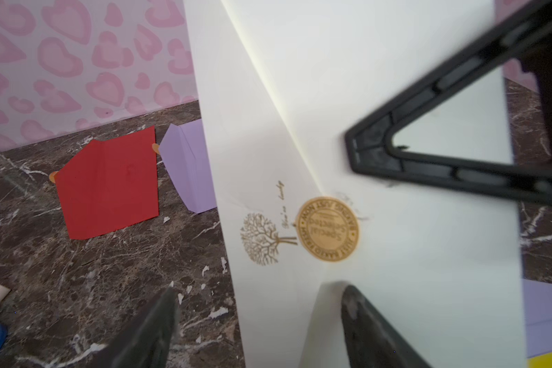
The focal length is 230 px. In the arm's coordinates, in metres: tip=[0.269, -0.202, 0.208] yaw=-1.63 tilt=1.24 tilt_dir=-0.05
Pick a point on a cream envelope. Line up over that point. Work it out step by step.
Cream envelope: at (322, 35)
Going straight down, the gripper lands at: (262, 363)
Offset right in the picture ≈ 0.027 m
Offset up in the picture ≈ 0.064 m
Picture right, in the arm's axes = (cos(yaw), sin(yaw)) = (cos(-1.63), sin(-1.63)) = (-0.059, -0.998)
Picture up, in the arm's axes = (-sin(yaw), cos(yaw)) = (0.998, -0.059)
Move = offset right * picture right + offset up * picture up = 0.027 * (-0.059, -0.998) + 0.064 * (0.998, -0.059) = (0.062, -0.031) m
Target = tip + move = (0.269, -0.202) + (0.062, -0.031) = (0.331, -0.233) m
Distance to move = sqrt(0.062^2 + (-0.031)^2) = 0.069 m
Lined up to begin with (within 0.02 m)? 0.069 >= 0.02, so no
